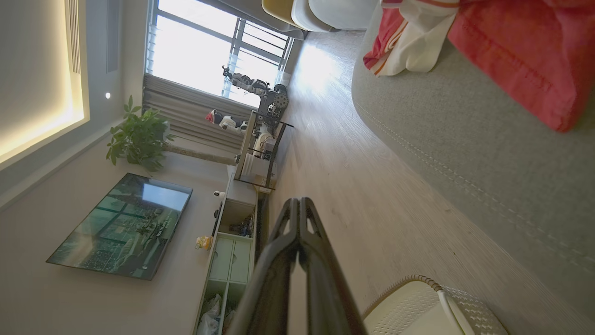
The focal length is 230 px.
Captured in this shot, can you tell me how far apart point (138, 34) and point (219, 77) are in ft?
3.84

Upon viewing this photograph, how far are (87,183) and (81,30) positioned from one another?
1681mm

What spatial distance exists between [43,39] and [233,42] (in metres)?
2.13

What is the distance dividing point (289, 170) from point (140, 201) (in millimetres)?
1592

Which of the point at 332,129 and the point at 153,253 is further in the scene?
the point at 153,253

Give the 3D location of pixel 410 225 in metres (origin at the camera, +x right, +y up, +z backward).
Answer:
(0.313, -0.160, -0.630)

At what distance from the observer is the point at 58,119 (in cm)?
264.5

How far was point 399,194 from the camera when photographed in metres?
0.70

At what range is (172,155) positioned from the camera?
3.21 metres

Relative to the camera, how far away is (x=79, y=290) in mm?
1627

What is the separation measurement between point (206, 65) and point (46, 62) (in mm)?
1813

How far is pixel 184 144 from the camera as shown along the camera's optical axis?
11.367ft

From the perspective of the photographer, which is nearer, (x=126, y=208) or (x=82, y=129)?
(x=126, y=208)

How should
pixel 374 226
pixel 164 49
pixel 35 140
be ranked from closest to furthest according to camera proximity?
1. pixel 374 226
2. pixel 35 140
3. pixel 164 49

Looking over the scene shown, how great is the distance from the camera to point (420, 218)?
60.1 centimetres

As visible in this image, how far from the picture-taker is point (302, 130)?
2066 mm

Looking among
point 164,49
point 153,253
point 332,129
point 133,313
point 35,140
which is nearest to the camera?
point 332,129

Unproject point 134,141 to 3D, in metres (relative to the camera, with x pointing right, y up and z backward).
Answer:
(-1.904, 0.310, -2.701)

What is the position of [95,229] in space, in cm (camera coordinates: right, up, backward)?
(-175.8, -53.9, -198.0)

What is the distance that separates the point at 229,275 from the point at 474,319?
1.69 m

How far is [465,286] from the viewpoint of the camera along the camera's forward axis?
1.490 feet

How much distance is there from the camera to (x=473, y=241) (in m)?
0.46

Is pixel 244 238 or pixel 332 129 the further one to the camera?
pixel 244 238
